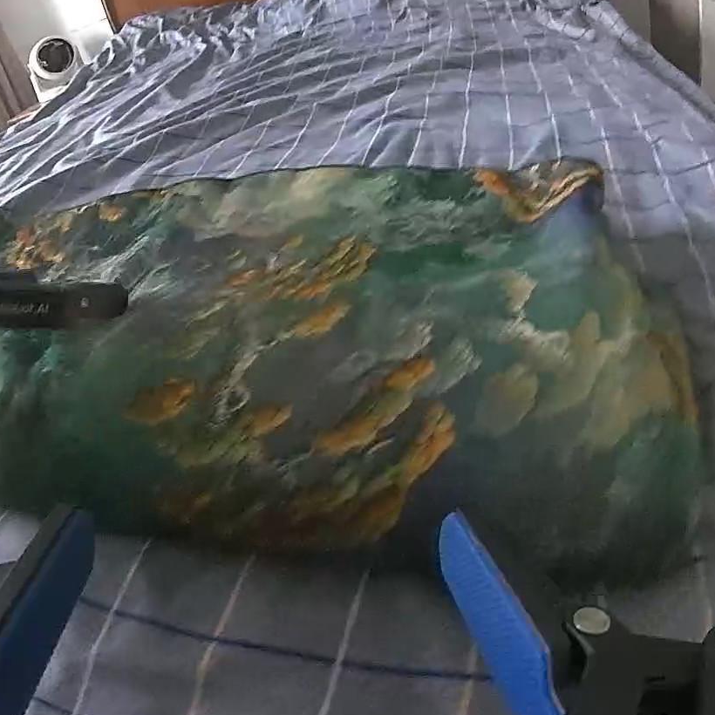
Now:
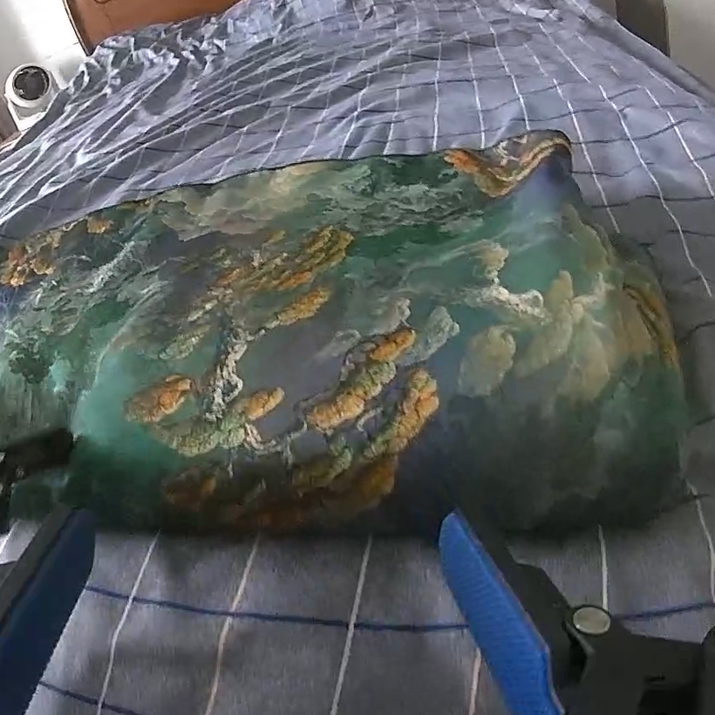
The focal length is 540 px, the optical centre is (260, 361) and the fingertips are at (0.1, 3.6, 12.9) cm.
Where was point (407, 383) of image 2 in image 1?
[423, 415]
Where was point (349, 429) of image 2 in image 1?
[357, 457]
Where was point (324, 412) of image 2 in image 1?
[333, 436]
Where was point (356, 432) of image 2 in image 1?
[364, 461]
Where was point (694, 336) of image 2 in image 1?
[712, 389]
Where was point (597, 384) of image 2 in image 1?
[614, 435]
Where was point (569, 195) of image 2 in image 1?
[600, 228]
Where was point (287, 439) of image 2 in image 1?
[292, 460]
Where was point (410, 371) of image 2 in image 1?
[426, 402]
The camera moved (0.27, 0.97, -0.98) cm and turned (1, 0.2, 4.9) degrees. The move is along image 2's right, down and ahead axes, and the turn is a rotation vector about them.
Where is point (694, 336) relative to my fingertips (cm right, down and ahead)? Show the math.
In image 1: (712, 389)
Lens distortion: too large to triangulate
Estimated depth ≈ 19.8 cm
Right of the camera ≈ 21.1 cm
Down from the camera ≈ -1.2 cm
From the fingertips = (right, down, depth) − fingertips = (21.1, -1.2, 19.8) − (0.1, 3.6, 12.9) = (21.0, -4.8, 6.9) cm
Between the fingers? no
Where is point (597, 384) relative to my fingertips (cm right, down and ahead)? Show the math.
In image 1: (614, 435)
Lens distortion: too large to triangulate
Estimated depth ≈ 15.9 cm
Right of the camera ≈ 11.6 cm
Down from the camera ≈ 0.8 cm
From the fingertips = (right, down, depth) − fingertips = (11.6, 0.8, 15.9) − (0.1, 3.6, 12.9) = (11.5, -2.8, 3.0) cm
Between the fingers? no
